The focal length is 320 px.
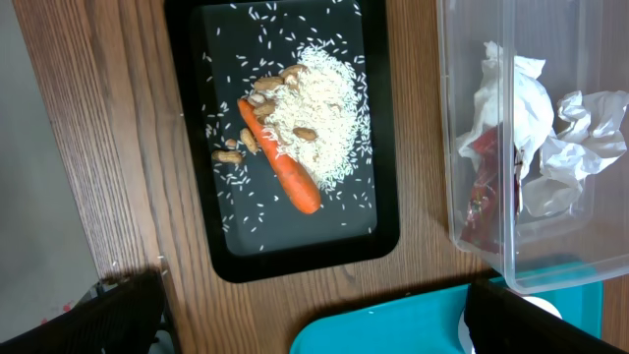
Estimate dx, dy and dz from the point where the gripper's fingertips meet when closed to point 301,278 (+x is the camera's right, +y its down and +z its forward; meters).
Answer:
(-0.015, 0.078, 0.260)

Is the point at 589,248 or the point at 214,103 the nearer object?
the point at 214,103

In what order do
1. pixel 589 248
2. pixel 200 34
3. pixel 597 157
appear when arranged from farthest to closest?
pixel 589 248 > pixel 597 157 > pixel 200 34

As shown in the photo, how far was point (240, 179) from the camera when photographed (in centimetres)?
32.1

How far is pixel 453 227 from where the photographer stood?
0.368 metres

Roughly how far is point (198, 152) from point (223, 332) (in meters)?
0.201

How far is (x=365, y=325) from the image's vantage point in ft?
1.247

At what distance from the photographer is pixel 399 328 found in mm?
389

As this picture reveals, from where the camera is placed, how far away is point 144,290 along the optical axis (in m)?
0.085

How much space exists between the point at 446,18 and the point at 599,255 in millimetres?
289

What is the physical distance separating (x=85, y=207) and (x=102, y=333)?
0.290 meters

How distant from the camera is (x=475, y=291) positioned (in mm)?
91

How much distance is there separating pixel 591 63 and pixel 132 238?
1.760 ft

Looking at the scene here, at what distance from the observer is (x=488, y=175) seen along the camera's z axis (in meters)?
0.307

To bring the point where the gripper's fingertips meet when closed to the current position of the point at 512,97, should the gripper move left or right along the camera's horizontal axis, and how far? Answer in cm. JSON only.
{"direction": "right", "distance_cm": 15.9}

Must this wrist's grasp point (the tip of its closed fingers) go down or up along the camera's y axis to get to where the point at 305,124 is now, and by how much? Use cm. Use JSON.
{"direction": "up", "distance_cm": 8.5}

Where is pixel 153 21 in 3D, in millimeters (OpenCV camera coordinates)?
(-145, -140, 283)

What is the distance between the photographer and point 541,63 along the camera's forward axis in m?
0.325

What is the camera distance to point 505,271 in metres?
0.275

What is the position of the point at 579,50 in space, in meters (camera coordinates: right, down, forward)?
(0.300, -0.145, 0.359)

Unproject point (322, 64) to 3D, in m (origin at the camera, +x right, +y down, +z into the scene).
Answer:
(0.007, -0.111, 0.312)

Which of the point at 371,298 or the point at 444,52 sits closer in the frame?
the point at 444,52

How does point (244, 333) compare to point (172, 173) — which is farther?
point (244, 333)

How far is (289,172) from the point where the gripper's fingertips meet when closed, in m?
0.217

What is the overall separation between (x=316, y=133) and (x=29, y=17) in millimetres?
263

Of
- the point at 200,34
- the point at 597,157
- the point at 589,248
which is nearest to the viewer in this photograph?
the point at 200,34

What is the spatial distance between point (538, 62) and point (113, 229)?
459mm
